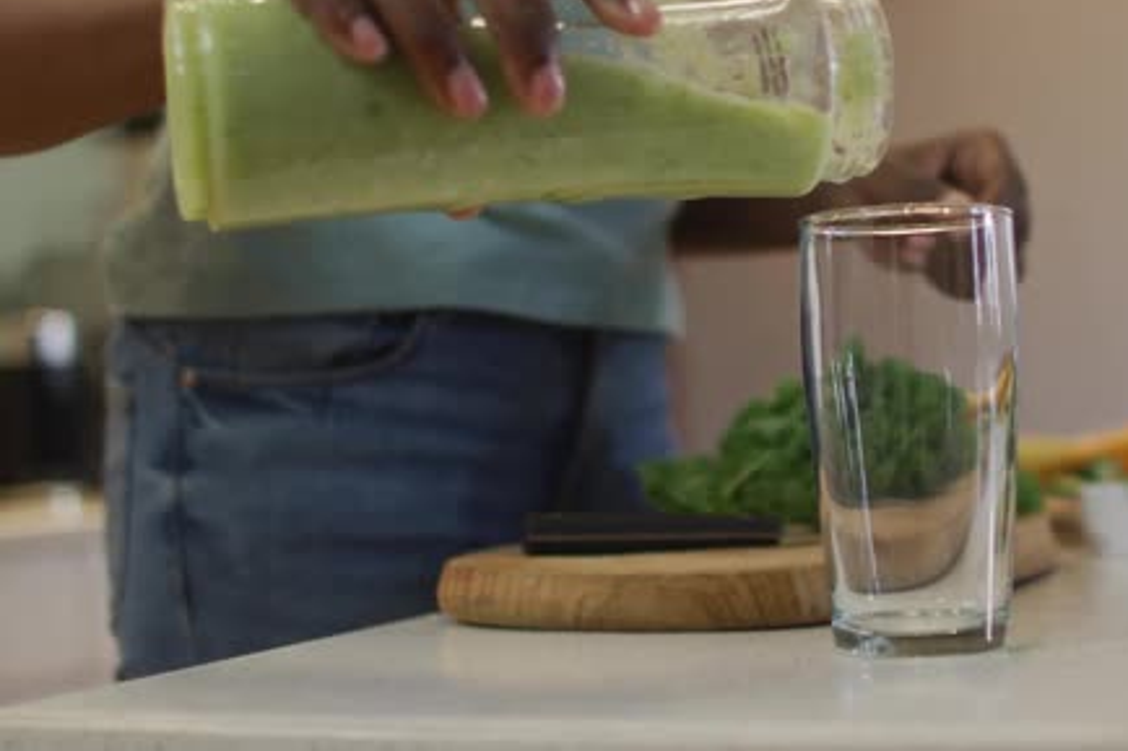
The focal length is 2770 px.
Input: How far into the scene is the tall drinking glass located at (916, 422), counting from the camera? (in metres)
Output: approximately 0.988m
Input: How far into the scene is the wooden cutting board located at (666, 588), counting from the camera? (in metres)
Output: approximately 1.111m
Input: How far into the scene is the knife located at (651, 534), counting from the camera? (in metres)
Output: approximately 1.193m
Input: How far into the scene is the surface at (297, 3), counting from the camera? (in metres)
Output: approximately 0.892m
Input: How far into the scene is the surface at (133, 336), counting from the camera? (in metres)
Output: approximately 1.333m
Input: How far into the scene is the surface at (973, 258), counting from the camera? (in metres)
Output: approximately 0.994m
